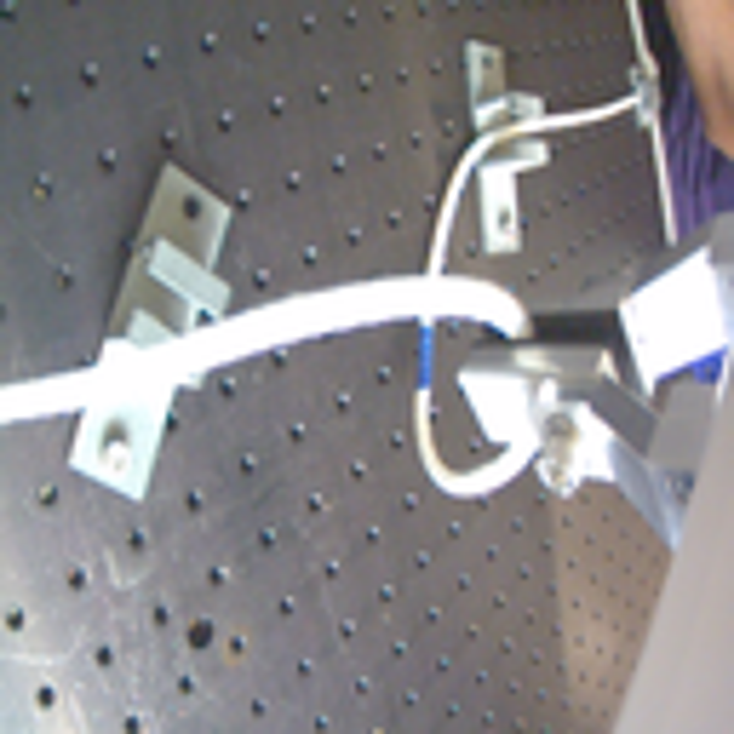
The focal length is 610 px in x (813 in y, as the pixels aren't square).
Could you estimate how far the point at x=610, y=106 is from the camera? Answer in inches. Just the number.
16.1
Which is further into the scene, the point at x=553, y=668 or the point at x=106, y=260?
point at x=553, y=668
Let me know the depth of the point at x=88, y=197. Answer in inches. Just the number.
7.7
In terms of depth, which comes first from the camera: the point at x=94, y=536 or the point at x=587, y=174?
point at x=94, y=536
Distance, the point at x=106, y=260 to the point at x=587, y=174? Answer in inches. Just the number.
12.5
